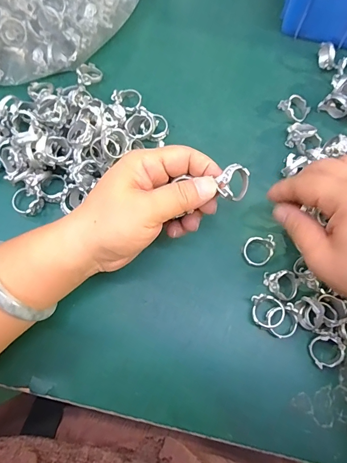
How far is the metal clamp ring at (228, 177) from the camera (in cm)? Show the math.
Endpoints: (234, 163), (234, 201)
Actual size ~ 2.7 cm
Size in pixels = 201 - 163 = 38 px
Focal length ~ 340 px
Distance = focal length * actual size / size in pixels = 340 * 2.7 / 38 = 24.2 cm
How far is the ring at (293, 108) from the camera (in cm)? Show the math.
Endpoints: (281, 100), (304, 120)
Actual size ~ 3.0 cm
Size in pixels = sqrt((304 - 281)**2 + (120 - 100)**2) = 30 px
Distance = focal length * actual size / size in pixels = 340 * 3.0 / 30 = 34.0 cm
